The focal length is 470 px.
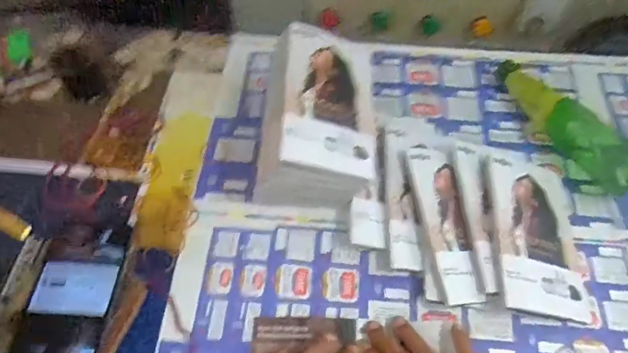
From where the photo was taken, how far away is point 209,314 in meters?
0.472

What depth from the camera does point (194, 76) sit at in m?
0.647

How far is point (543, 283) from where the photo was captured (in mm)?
476

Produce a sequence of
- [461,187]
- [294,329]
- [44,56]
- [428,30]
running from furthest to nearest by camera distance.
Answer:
[428,30]
[44,56]
[461,187]
[294,329]

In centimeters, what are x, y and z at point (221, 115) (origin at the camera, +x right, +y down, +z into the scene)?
(-11.8, -7.8, 60.6)

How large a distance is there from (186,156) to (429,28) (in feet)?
1.300

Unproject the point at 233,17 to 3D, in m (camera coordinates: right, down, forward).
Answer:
(-0.124, -0.245, 0.729)

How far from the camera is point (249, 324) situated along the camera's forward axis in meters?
0.467

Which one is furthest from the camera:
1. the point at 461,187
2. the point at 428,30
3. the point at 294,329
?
the point at 428,30

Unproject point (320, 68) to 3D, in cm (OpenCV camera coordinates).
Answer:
(0.7, -11.5, 50.9)

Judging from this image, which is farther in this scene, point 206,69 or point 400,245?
point 206,69

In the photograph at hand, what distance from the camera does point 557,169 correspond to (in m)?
0.560

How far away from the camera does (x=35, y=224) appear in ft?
1.685

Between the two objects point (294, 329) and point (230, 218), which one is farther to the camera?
point (230, 218)

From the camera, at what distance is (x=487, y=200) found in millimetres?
517

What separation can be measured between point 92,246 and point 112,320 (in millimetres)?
76

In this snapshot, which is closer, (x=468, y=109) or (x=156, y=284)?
(x=156, y=284)

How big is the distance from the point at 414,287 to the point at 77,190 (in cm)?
38.9

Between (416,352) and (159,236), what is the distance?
28.7 cm

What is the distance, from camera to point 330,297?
1.588 feet

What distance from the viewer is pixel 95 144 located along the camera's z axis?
1.896 ft

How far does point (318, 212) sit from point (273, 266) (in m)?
0.079

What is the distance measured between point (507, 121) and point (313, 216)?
0.908 feet
